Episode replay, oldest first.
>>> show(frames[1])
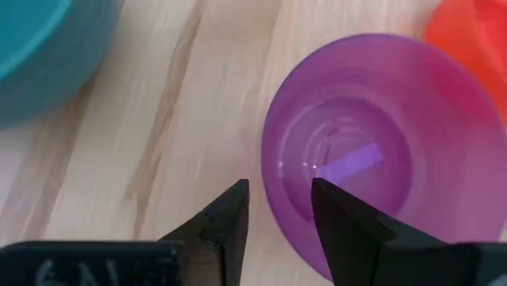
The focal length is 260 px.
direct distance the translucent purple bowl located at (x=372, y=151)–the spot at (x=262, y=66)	3 inches
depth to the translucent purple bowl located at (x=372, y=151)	6 inches
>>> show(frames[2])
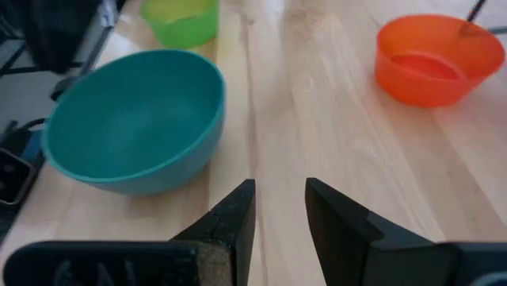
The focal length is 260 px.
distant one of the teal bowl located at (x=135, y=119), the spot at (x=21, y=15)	The teal bowl located at (x=135, y=119)
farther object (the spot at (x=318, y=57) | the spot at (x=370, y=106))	The spot at (x=318, y=57)
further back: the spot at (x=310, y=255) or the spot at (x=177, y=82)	The spot at (x=177, y=82)
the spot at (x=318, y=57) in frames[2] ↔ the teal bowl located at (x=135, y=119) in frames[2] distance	9 inches
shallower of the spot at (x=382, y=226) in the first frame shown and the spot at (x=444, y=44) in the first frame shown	The spot at (x=382, y=226) in the first frame shown
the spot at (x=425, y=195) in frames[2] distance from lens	8 inches
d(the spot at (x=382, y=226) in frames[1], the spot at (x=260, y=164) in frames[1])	3 inches
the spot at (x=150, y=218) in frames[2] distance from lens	9 inches
